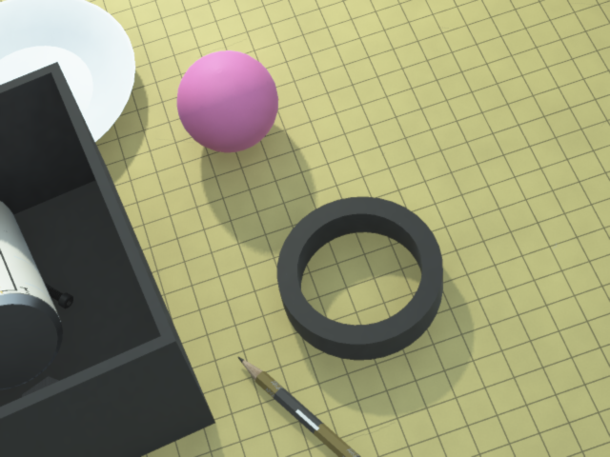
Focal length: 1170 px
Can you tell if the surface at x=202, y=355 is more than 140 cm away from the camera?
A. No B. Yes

A

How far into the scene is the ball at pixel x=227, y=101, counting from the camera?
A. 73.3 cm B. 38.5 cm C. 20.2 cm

A

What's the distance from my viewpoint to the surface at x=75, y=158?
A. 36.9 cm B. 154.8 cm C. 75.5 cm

C

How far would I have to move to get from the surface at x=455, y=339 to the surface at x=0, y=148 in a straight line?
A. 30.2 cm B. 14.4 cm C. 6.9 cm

A

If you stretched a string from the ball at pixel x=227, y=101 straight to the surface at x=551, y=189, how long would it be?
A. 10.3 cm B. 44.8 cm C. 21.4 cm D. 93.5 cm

C

